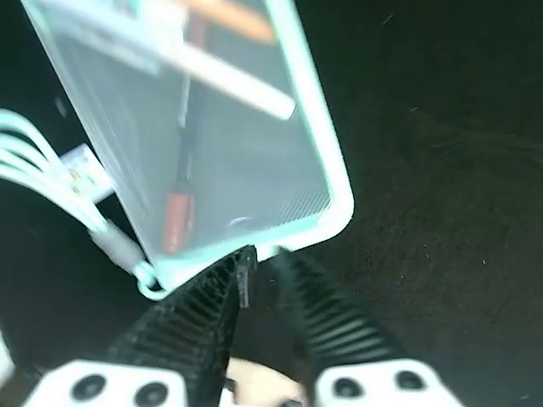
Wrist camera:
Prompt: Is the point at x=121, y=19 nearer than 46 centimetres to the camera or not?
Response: Yes

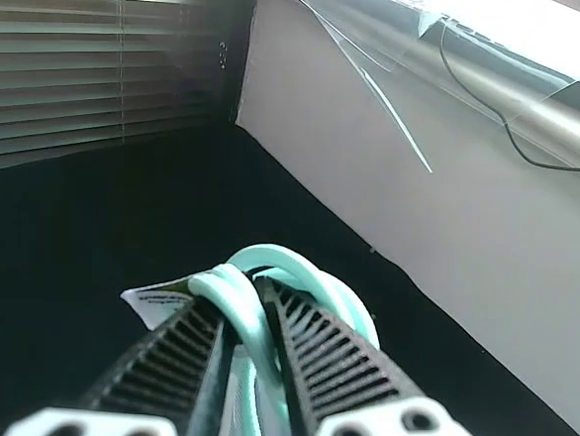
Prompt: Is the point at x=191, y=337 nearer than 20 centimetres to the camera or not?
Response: Yes

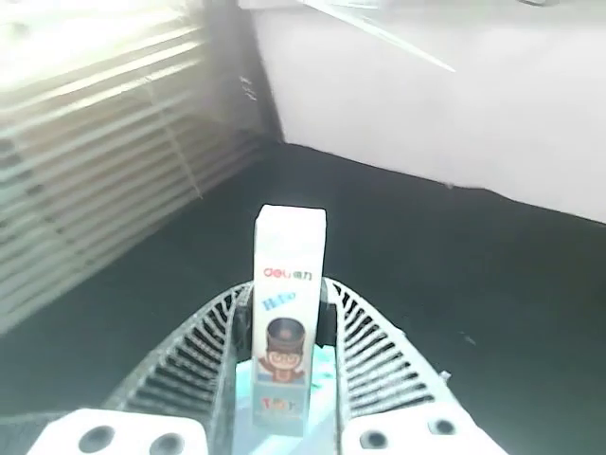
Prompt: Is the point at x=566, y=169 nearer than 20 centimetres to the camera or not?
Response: No

